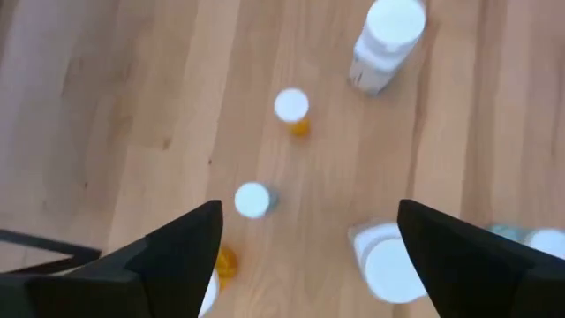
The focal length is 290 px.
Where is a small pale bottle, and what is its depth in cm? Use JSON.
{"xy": [253, 199], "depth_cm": 21.1}
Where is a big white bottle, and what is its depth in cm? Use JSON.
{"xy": [387, 267], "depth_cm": 17.3}
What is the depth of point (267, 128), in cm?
27.8
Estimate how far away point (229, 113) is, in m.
0.285
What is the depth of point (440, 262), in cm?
8.1
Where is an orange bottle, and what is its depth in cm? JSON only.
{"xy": [296, 111], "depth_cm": 21.6}
